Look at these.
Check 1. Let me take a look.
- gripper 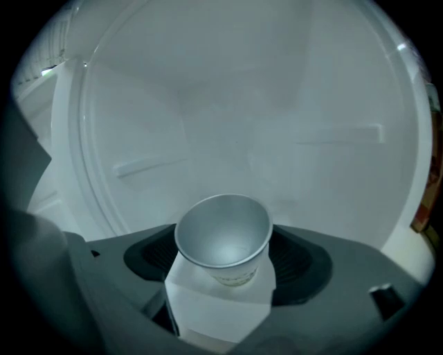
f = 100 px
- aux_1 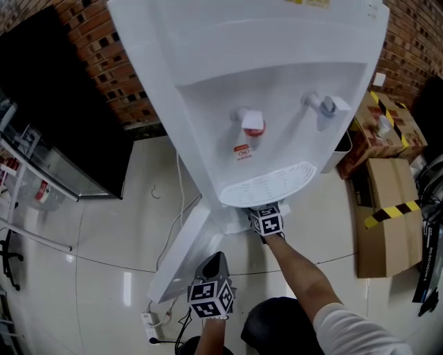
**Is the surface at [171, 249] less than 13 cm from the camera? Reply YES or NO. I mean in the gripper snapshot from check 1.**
YES

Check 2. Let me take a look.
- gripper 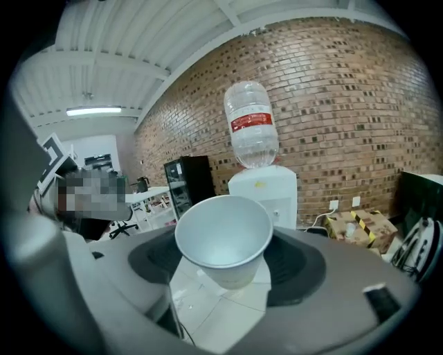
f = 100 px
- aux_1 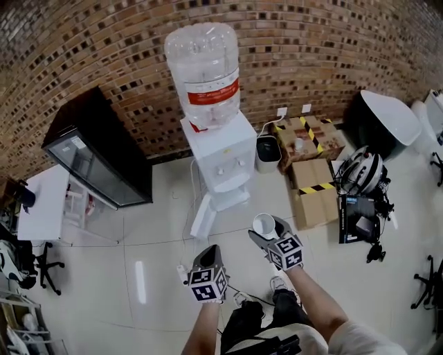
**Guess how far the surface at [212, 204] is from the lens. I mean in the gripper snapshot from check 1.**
Approximately 9.7 cm.

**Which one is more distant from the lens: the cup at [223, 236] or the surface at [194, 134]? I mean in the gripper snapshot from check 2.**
The surface at [194, 134].

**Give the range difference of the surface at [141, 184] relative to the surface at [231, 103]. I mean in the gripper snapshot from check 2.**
Approximately 78.1 cm.

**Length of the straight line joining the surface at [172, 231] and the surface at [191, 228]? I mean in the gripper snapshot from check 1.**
It comes to 2.0 cm.

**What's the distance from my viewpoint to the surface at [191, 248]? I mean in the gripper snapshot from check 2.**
The surface at [191, 248] sits about 8.4 cm away.

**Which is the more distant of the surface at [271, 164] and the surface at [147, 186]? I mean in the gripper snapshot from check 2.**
the surface at [147, 186]

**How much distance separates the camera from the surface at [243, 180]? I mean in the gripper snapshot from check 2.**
42.4 cm.

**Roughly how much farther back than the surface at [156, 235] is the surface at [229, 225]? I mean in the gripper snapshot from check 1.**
The surface at [229, 225] is 4.5 cm farther back.

